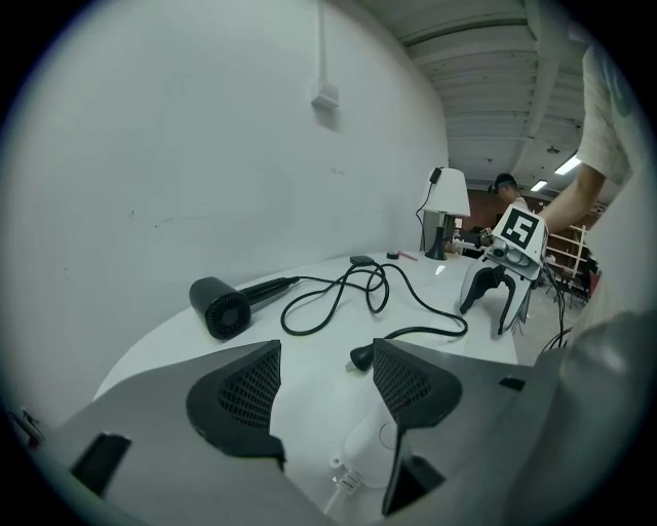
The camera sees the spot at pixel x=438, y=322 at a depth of 9.1 in.
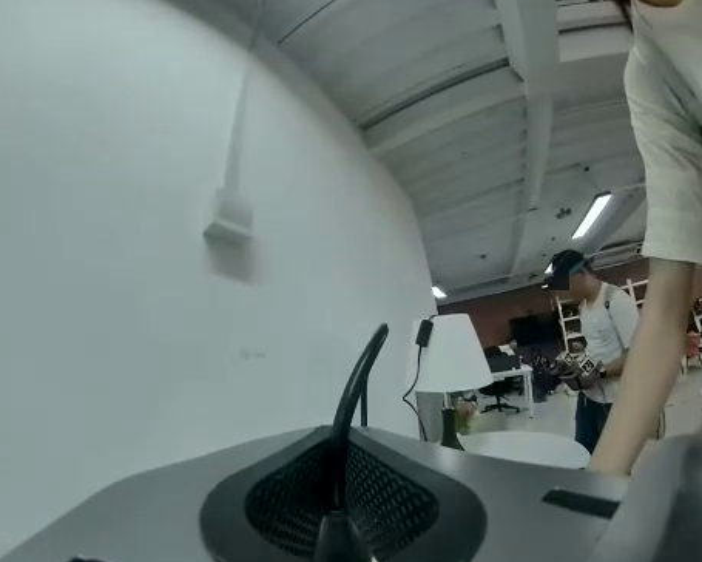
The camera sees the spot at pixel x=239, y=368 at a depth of 14.5 in.
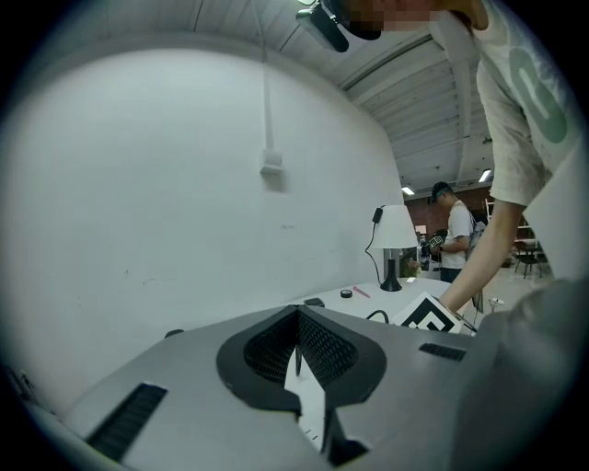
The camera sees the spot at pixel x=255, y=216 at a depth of 19.4 in.
